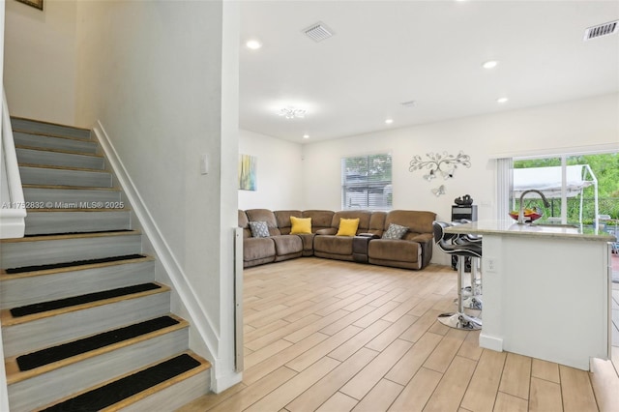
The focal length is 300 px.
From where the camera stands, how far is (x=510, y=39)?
2861mm

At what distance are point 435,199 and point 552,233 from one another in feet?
12.4

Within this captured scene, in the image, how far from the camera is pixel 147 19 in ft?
8.03

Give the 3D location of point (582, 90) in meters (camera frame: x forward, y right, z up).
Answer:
(4.10, 3.68, 1.56)

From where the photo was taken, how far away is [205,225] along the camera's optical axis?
1.81 meters

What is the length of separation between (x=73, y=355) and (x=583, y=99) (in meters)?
6.30

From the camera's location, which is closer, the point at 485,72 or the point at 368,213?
the point at 485,72

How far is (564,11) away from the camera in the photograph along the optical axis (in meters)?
2.47

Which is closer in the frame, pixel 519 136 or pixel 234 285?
pixel 234 285

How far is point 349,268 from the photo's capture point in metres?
5.11

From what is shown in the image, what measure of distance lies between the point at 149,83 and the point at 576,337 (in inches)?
138

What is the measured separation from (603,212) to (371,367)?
480cm

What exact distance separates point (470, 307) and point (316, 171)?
16.3 feet

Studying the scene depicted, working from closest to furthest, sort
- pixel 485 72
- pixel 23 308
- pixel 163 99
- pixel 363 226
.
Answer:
pixel 23 308
pixel 163 99
pixel 485 72
pixel 363 226

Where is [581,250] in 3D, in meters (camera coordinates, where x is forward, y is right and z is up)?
(1.98, 1.77, -0.29)

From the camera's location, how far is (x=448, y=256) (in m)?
5.46

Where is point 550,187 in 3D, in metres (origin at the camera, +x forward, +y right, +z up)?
(4.83, 3.83, 0.30)

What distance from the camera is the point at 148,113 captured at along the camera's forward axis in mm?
2381

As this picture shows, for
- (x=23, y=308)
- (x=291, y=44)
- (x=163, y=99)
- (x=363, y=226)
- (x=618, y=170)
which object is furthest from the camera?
(x=363, y=226)

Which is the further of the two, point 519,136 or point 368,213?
point 368,213

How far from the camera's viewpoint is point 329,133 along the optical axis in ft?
22.0

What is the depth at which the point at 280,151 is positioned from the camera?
7195 millimetres

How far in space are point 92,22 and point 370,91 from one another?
3.55 m
